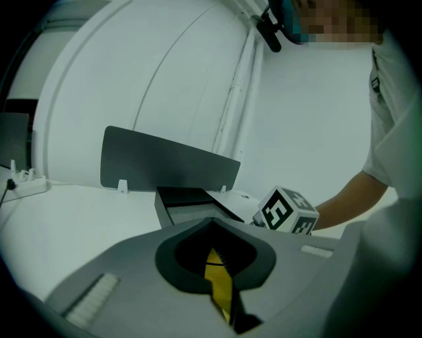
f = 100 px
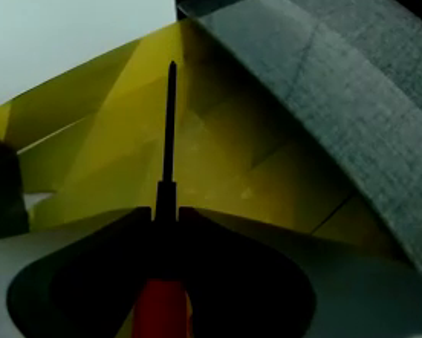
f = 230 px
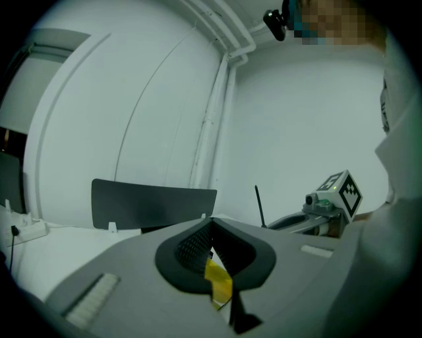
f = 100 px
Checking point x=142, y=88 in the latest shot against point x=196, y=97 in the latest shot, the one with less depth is point x=142, y=88 in the latest shot.
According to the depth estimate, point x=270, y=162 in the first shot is 30.9 inches from the camera.
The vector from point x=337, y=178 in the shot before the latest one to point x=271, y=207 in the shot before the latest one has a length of 1.8 inches.
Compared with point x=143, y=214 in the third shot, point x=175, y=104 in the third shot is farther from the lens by 7.6 inches.
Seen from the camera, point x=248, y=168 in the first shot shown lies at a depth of 36.4 inches.
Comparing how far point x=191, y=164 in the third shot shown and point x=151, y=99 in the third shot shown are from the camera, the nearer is point x=151, y=99 in the third shot shown.
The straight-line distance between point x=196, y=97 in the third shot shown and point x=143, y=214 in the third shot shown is 36.2 inches.
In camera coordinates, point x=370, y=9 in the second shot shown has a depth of 4.6 inches.
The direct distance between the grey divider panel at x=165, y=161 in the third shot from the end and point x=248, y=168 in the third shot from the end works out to 29.8 inches.
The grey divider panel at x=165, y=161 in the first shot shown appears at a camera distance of 16.2 inches.
